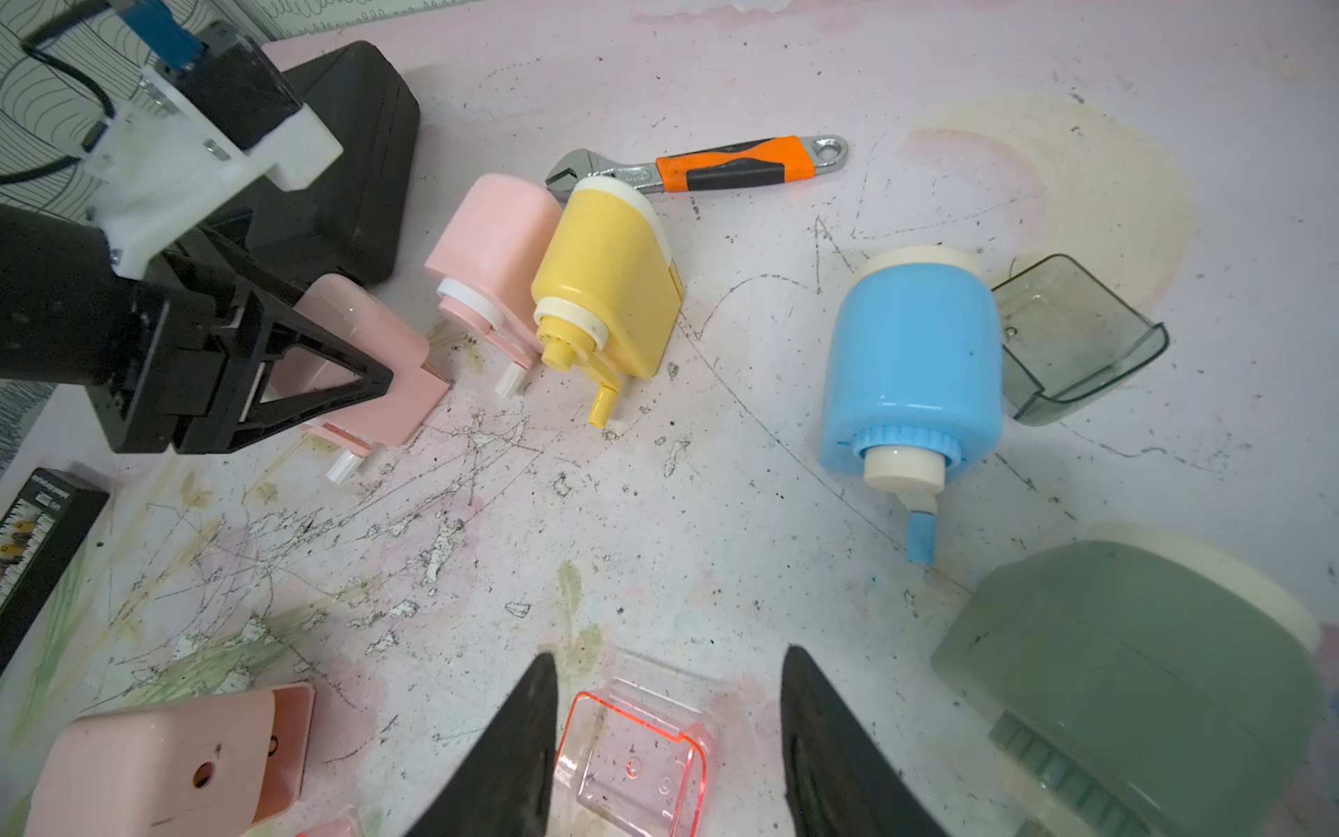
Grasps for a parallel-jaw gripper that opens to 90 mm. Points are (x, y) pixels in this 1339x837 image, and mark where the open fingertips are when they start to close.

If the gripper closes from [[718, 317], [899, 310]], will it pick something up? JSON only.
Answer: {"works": false, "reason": "finger_hits_object"}

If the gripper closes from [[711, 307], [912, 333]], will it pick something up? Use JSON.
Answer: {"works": false, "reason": "finger_hits_object"}

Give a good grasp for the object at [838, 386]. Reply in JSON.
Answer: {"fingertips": [[798, 376], [1018, 390]]}

